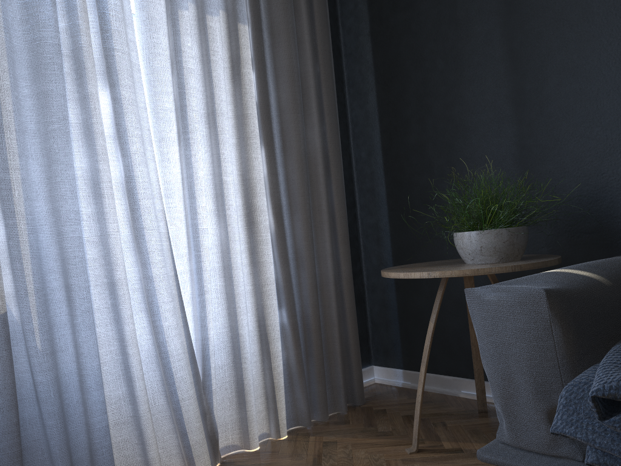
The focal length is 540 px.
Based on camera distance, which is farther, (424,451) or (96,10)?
(424,451)

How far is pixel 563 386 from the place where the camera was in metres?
1.14

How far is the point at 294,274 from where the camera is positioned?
7.20 feet

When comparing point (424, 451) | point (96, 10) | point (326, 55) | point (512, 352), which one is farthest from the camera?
point (326, 55)

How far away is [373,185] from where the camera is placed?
2.64 meters

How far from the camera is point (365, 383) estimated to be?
264cm

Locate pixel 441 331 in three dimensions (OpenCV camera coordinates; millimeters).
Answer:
(587, 402, 2405)

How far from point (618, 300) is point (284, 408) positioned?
4.06ft

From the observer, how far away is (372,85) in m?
2.60

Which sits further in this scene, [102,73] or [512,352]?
[102,73]

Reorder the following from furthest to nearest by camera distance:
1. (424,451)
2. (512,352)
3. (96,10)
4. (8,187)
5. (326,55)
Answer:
1. (326,55)
2. (424,451)
3. (96,10)
4. (8,187)
5. (512,352)

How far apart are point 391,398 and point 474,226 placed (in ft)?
3.43

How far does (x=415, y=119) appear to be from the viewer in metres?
2.43

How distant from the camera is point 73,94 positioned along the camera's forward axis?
1.61m

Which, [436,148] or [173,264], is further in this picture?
[436,148]

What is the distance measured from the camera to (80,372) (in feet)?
5.08

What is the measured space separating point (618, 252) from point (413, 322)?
0.95m

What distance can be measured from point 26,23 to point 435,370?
6.72ft

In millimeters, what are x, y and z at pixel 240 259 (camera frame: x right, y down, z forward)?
(-257, 65, 1969)

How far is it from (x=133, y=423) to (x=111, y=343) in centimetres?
26

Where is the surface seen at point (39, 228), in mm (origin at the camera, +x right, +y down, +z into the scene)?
(-776, -38, 1538)

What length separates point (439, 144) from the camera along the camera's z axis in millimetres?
2344

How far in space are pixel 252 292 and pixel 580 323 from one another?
1.19m
